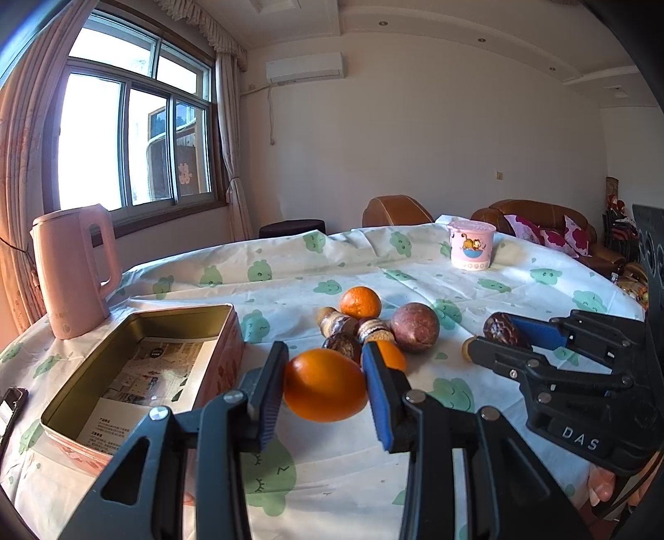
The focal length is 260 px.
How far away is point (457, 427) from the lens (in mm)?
64

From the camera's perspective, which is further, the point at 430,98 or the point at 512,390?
the point at 430,98

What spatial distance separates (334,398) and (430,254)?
18.73 inches

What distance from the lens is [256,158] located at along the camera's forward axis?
2.35 meters

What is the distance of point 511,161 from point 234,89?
306.9 cm

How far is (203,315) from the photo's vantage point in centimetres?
25.9

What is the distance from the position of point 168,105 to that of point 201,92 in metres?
0.68

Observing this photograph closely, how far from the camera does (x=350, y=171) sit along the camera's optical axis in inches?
92.36

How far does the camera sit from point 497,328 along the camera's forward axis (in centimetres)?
12.8

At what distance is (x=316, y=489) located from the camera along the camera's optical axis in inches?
4.47

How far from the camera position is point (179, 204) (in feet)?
5.27

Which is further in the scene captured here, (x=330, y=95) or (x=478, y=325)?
(x=330, y=95)

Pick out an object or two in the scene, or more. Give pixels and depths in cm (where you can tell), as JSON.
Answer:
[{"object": "pink cartoon cup", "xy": [471, 245], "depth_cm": 41.2}, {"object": "white cloth", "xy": [332, 457], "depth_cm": 13.6}, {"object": "open gold tin box", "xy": [137, 366], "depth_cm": 21.8}, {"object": "purple-brown round fruit", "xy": [413, 327], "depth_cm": 21.4}, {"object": "tangerine", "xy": [360, 302], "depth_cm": 27.2}, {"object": "pink kettle", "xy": [70, 270]}]

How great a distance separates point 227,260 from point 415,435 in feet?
1.46

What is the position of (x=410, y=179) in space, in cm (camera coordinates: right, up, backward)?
(87.1, 106.1, -231.6)

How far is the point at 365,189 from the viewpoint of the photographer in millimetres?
2403

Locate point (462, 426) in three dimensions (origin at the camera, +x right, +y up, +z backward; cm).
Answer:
(4.5, -4.6, -6.4)

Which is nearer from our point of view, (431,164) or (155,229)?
(155,229)
